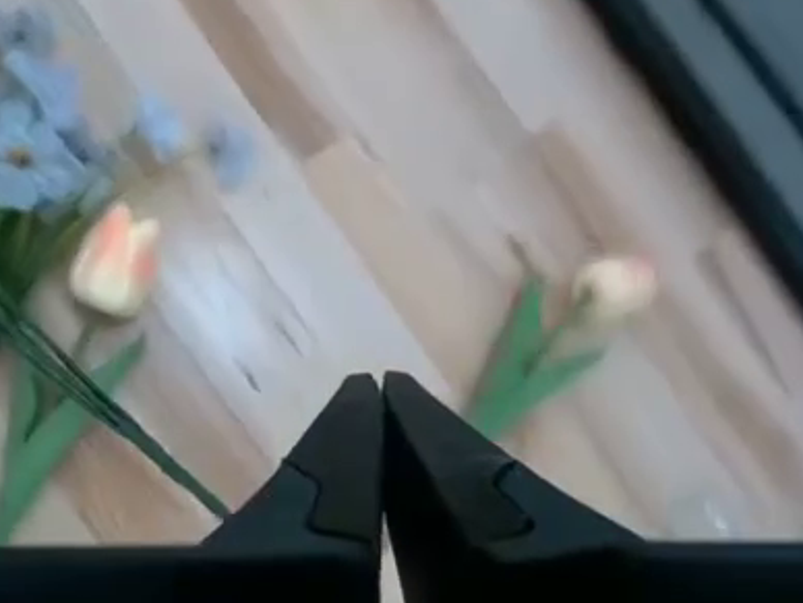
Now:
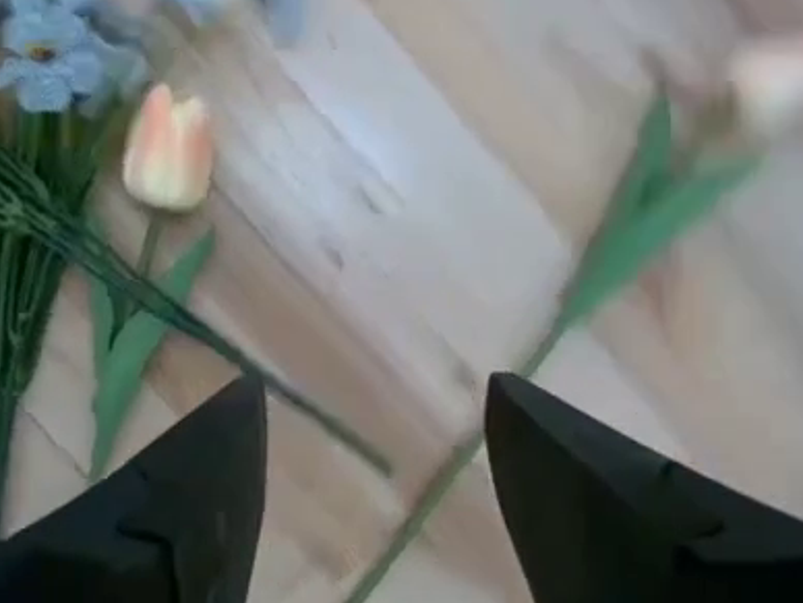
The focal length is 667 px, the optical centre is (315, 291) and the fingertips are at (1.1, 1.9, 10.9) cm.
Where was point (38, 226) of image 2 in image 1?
out of view
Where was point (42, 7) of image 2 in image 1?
[27, 121]
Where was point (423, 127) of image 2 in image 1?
[337, 278]
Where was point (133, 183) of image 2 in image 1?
[80, 285]
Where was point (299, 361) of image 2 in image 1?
[209, 471]
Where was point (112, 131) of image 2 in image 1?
[66, 238]
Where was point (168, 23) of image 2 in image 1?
[128, 157]
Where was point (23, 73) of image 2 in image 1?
out of view
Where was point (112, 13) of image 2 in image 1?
[86, 138]
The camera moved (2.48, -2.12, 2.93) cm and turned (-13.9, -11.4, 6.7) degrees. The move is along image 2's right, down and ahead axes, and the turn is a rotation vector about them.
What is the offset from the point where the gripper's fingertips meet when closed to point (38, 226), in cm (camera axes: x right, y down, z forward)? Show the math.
Same point in image 1: out of view, so can't triangulate
Depth by eye ≈ 26.8 cm
Right of the camera = (x - centre x) · depth / focal length = (38 - 315) · 26.8 / 667 = -11.1 cm
Down from the camera = (y - centre y) · depth / focal length = (226 - 291) · 26.8 / 667 = -2.6 cm
From the fingertips = (right, down, depth) - fingertips = (-11.1, -2.6, 26.8) - (1.1, 1.9, 10.9) = (-12.2, -4.5, 15.9) cm
Between the fingers? no
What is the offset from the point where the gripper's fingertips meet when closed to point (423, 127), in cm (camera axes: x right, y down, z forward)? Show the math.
Same point in image 1: (337, 278)
Lens distortion: small
Without the rotation = (337, 278) rotated by (13.9, 11.4, -6.7) degrees = (464, 98)
Disparity in x = 464 - 423 = 41 px
Pixels from centre = 464 - 315 = 149 px
Depth = (focal length · move right - pixels from centre · move ahead) / disparity = (667 · 2.48 - 149 · 2.93) / 41 = (1654.16 - 436.57) / 41 = 1217.59 / 41 = 29.7 cm
Right of the camera = (x - centre x) · depth / focal length = (423 - 315) · 29.7 / 667 = 4.8 cm
Down from the camera = (y - centre y) · depth / focal length = (127 - 291) · 29.7 / 667 = -7.3 cm
From the fingertips = (right, down, depth) - fingertips = (4.8, -7.3, 29.7) - (1.1, 1.9, 10.9) = (3.7, -9.2, 18.8) cm
Between the fingers? no
